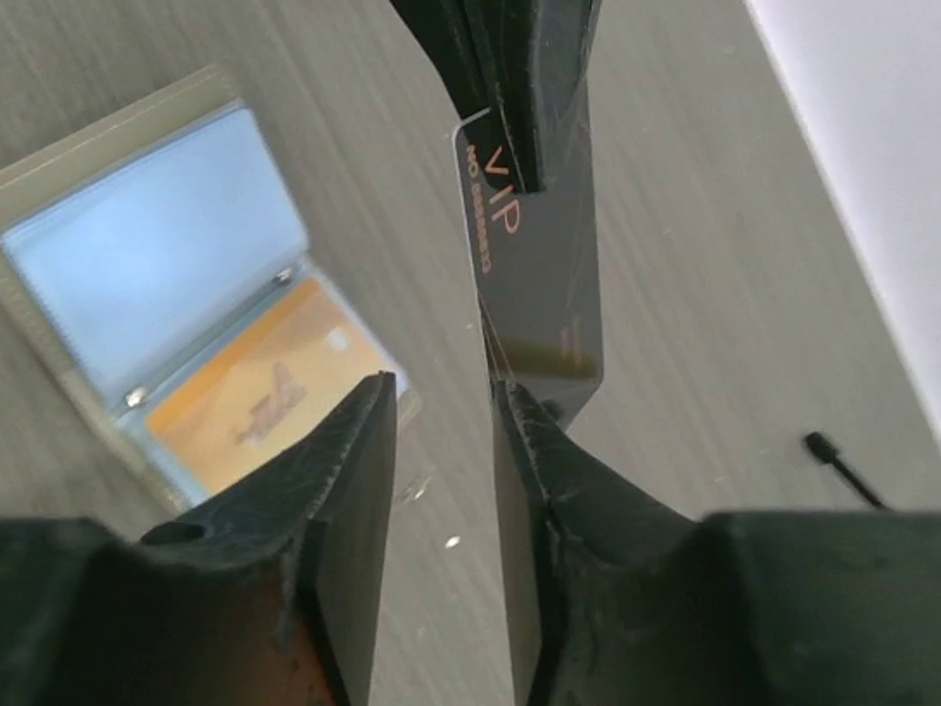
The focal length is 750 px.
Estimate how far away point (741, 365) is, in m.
0.490
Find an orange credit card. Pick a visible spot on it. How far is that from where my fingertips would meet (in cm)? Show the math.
Where the fingertips would meet: pixel (436, 395), depth: about 14.9 cm
Orange credit card: pixel (272, 385), depth: about 26.9 cm
Forward = object depth - fingertip depth = 26.9 - 14.9 = 12.0 cm
Right of the fingertips: about -6.2 cm
Down from the fingertips: about 1.0 cm
Total distance = sqrt(forward^2 + right^2 + down^2) = sqrt(12.0^2 + (-6.2)^2 + 1.0^2) = 13.5 cm
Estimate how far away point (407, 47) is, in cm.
36.8
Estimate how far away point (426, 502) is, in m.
0.310
